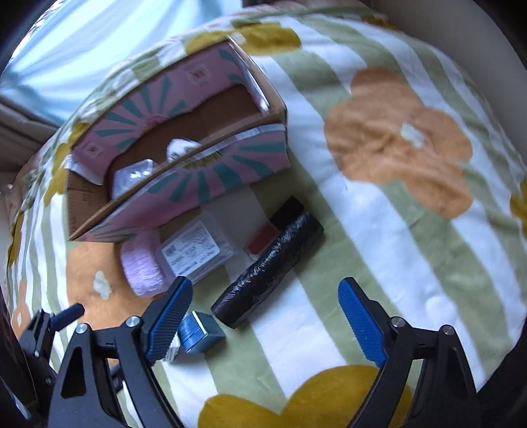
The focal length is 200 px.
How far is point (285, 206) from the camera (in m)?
0.227
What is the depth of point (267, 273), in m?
0.201
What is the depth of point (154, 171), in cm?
16.3
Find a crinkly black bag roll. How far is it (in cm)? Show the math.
Location: (257, 282)
Edges: (258, 259), (280, 281)
Apparent size = √((280 - 258)² + (281 - 259)²) = 31 px
True size ≈ 3.2 cm
Depth = focal length · true size / apparent size = 200 · 3.2 / 31 = 20.6 cm
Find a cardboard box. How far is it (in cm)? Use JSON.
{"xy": [214, 98], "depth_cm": 27.1}
